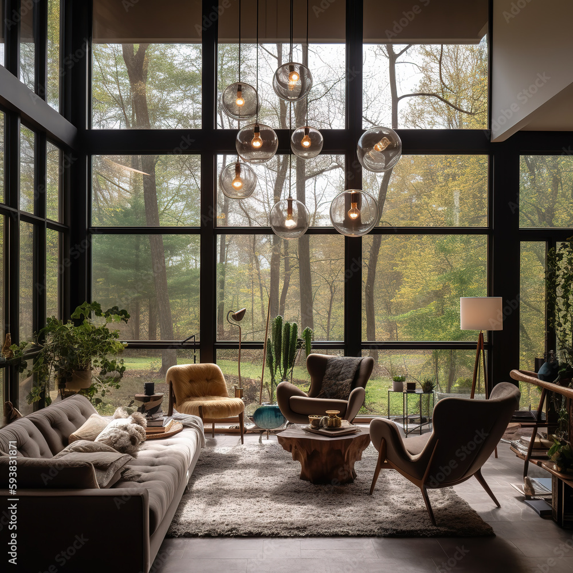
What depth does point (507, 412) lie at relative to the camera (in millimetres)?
3131

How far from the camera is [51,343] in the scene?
180 inches

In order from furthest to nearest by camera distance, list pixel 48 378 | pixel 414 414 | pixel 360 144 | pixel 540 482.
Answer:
pixel 414 414, pixel 48 378, pixel 540 482, pixel 360 144

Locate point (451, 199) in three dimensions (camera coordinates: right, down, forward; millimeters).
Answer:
(2063, -1091, 5906)

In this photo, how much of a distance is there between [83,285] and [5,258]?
1638 millimetres

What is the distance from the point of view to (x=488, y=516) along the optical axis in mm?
3281

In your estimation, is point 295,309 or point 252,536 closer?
point 252,536

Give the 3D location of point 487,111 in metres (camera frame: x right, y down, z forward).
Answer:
(2.52, -2.19, 5.91)

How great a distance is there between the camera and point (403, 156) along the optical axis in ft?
19.3

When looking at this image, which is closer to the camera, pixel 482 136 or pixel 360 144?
pixel 360 144

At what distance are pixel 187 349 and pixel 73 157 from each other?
2.73 meters

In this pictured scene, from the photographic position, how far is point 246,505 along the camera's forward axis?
3.39 m

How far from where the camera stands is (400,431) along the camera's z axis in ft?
17.8

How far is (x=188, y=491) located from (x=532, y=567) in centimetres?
236

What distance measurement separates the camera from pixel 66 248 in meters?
5.71

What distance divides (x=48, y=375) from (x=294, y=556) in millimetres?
3016

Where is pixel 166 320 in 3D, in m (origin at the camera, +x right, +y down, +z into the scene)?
(-1.50, 0.42, 5.91)

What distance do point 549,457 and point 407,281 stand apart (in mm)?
2880

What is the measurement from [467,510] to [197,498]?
6.38 feet

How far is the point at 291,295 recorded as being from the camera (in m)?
5.91

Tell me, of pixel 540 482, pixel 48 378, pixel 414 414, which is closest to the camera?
pixel 540 482

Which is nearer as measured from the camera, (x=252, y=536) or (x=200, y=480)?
(x=252, y=536)

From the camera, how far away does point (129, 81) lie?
19.4ft
